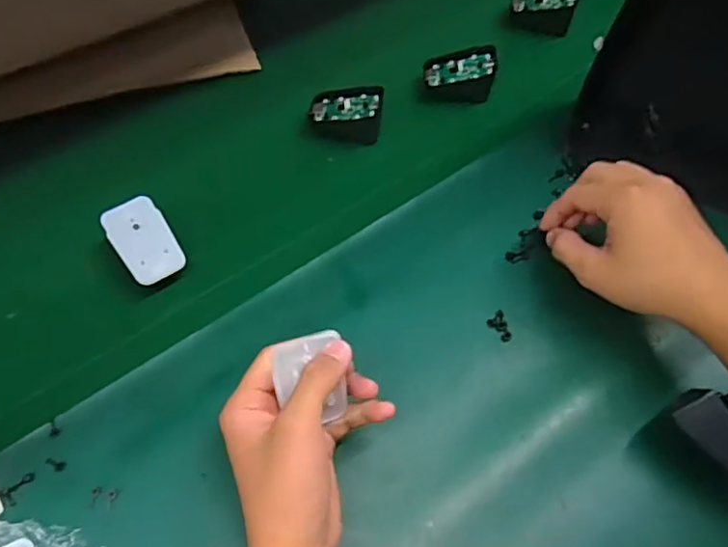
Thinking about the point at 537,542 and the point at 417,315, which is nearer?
the point at 537,542

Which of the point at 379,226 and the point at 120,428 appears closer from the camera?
the point at 120,428

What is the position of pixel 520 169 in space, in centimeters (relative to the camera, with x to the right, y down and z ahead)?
(14.2, -9.3, 57.6)

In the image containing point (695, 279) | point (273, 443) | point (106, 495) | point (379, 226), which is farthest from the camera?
point (379, 226)

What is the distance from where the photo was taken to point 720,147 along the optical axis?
0.573 metres

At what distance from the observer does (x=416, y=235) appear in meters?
0.515

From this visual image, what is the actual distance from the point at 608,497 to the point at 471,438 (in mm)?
97

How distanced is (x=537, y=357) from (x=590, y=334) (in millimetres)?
52

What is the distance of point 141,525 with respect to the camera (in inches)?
14.21

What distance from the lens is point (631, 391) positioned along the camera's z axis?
453mm

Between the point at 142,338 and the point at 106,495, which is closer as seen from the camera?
the point at 106,495

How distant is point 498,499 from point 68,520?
28.4cm

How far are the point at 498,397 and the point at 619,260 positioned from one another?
0.412ft

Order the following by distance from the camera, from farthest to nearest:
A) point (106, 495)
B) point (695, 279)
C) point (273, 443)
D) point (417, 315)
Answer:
point (417, 315) → point (695, 279) → point (106, 495) → point (273, 443)

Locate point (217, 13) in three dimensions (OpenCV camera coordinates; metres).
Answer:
(-0.164, -0.283, 0.673)

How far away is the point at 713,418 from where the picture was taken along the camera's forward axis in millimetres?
389

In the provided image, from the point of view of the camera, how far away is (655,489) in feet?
1.315

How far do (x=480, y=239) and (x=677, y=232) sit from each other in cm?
14.9

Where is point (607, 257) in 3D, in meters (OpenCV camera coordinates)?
(0.168, -0.009, 0.431)

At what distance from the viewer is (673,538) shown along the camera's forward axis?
0.384m

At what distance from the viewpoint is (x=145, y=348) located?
44.1 cm

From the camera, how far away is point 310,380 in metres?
0.322

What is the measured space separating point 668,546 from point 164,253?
16.18 inches
